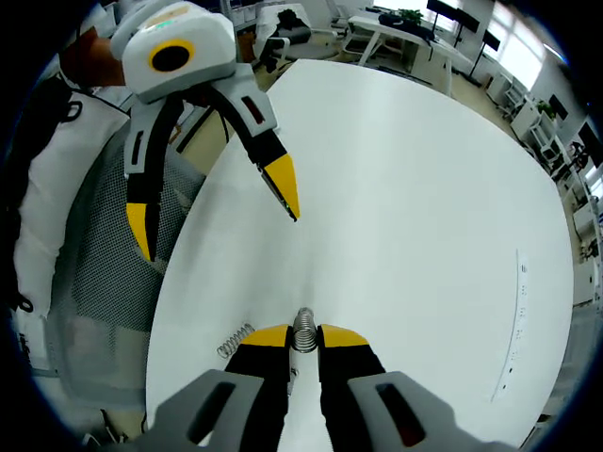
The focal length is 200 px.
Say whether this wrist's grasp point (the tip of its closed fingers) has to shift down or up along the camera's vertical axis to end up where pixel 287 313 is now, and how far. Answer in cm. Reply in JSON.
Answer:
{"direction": "down", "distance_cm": 2.7}

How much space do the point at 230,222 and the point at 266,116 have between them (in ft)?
0.524

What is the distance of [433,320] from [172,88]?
0.350 m

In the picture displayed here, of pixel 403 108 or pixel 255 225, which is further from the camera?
pixel 403 108

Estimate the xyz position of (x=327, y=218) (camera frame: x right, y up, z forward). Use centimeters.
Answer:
(2.8, 1.8, 24.6)

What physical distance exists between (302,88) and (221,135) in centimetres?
126.3

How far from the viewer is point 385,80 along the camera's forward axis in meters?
0.378

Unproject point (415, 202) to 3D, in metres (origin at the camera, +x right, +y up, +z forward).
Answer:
(0.159, 0.044, 0.251)

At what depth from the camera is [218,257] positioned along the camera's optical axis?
9.19 inches

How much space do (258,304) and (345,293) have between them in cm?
9.9

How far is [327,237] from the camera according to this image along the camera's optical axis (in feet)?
0.780

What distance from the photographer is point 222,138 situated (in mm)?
1323

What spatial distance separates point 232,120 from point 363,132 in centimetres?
24.9

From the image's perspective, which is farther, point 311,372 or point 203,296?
point 203,296

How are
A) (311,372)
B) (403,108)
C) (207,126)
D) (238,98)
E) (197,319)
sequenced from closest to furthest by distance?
(238,98)
(311,372)
(197,319)
(403,108)
(207,126)

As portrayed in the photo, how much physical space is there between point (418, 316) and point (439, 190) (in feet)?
0.637

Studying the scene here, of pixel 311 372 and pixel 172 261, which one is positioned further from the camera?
pixel 172 261

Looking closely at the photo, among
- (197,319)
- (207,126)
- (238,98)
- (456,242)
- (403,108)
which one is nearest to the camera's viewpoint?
(238,98)

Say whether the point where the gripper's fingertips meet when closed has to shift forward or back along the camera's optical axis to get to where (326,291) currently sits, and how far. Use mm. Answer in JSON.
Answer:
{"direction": "forward", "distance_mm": 91}

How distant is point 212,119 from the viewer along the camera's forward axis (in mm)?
1430

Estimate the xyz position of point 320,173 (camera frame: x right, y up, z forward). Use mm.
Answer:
(22, 84, 270)

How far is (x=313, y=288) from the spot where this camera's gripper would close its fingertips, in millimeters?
92

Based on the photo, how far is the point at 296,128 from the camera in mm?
305

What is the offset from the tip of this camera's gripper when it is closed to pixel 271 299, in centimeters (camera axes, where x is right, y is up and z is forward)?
(-4.2, -1.4, 8.9)

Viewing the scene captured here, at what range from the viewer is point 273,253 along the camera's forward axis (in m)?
0.233

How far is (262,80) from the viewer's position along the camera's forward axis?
1.588 m

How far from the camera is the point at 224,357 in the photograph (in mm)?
189
